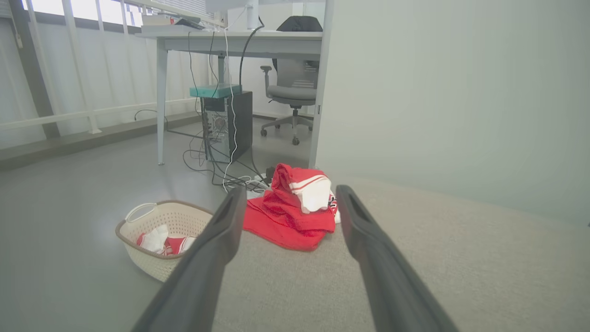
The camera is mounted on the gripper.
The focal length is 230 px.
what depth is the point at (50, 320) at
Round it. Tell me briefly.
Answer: Looks like 58 cm.
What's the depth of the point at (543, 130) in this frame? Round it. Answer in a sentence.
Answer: The point at (543, 130) sits about 67 cm away.
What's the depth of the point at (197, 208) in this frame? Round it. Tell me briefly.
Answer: Somewhere near 84 cm.
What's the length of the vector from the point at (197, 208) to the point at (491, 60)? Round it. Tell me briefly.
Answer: Estimated: 109 cm.
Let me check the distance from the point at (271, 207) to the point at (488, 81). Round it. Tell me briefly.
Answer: Around 78 cm, point to point.
